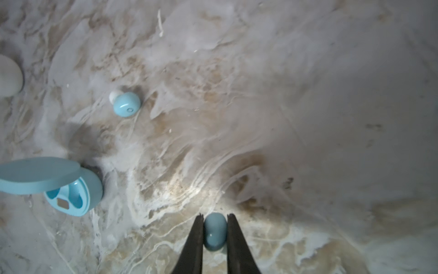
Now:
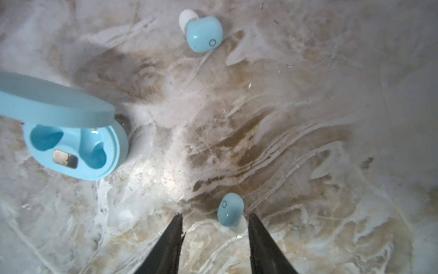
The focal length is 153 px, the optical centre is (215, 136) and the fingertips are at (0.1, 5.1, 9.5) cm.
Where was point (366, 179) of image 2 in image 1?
[292, 199]
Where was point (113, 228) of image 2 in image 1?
[105, 248]
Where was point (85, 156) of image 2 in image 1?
[73, 200]
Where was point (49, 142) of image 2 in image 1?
[54, 193]
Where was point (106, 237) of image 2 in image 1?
[102, 254]
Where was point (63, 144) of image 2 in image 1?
[60, 194]
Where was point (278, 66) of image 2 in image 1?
[187, 111]
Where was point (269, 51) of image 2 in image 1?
[177, 101]
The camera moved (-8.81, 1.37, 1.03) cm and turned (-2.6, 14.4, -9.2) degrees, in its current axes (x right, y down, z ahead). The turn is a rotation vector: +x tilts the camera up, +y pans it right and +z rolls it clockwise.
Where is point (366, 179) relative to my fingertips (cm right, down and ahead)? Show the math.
In image 1: (292, 199)
Lens distortion: small
Without the rotation = (292, 199) rotated by (2.6, -14.4, 9.2) degrees = (239, 194)
Parallax in x = 239 − 366 = -127 px
Pixels from centre = 239 − 215 = 24 px
Depth = (focal length × move right − pixels from centre × move ahead) ÷ parallax = (153 × (-8.81) − 24 × 1.03) ÷ (-127) = (-1347.93 − 24.72) ÷ (-127) = -1372.65 ÷ (-127) = 10.8 cm
Right of the camera ≈ 10.7 cm
Down from the camera ≈ 2.8 cm
Offset = (right, down, depth) − fingertips = (10.7, 2.8, 10.8) − (0.1, 5.1, 9.5) = (10.6, -2.3, 1.3) cm
Would closing now pinch that exact spot? no
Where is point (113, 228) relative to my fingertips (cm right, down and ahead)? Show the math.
In image 1: (105, 248)
Lens distortion: small
Without the rotation = (105, 248) rotated by (2.6, -14.4, 9.2) degrees = (15, 240)
Parallax in x = 15 − 113 = -98 px
Pixels from centre = 15 − 215 = -200 px
Depth = (focal length × move right − pixels from centre × move ahead) ÷ parallax = (153 × (-8.81) − (-200) × 1.03) ÷ (-98) = (-1347.93 − (-206)) ÷ (-98) = -1141.93 ÷ (-98) = 11.7 cm
Right of the camera ≈ -7.8 cm
Down from the camera ≈ 6.6 cm
Offset = (right, down, depth) − fingertips = (-7.8, 6.6, 11.7) − (0.1, 5.1, 9.5) = (-7.9, 1.5, 2.2) cm
Would closing now pinch that exact spot? no
